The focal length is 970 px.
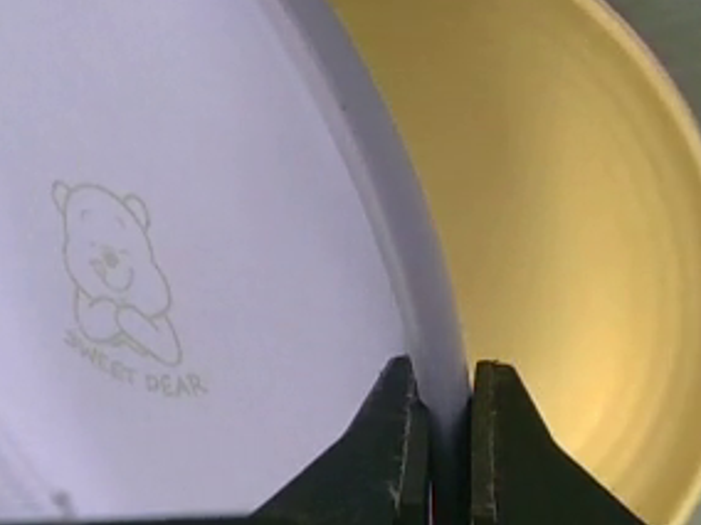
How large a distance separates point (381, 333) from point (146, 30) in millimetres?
62

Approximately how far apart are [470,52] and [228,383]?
11.0 cm

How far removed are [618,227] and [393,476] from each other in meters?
0.164

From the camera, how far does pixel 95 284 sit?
0.200 metres

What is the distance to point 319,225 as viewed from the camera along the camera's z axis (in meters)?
0.153

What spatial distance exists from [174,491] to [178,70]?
9.4 cm

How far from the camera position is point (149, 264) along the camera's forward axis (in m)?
0.187

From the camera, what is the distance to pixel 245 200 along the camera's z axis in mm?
162

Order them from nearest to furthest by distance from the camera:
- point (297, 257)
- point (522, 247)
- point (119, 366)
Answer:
point (297, 257) → point (119, 366) → point (522, 247)

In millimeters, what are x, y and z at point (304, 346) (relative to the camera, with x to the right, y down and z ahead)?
(-7, 14, 167)

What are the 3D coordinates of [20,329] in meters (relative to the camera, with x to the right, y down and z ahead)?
(-0.071, 0.015, 0.222)

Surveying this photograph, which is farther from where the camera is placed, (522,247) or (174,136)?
(522,247)

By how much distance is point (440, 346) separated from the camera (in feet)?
0.406

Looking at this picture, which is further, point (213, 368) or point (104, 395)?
point (104, 395)

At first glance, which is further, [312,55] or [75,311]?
[75,311]

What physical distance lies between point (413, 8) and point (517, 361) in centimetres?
9.8

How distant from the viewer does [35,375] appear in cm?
22.4

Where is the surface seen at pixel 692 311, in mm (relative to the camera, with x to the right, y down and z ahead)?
(84, 12, 229)

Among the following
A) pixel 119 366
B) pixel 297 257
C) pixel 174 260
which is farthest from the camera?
pixel 119 366

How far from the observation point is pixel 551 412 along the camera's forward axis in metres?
0.265

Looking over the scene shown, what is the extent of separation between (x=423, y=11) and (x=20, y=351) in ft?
0.407

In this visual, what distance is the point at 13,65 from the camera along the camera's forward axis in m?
0.188

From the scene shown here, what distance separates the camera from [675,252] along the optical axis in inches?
9.08
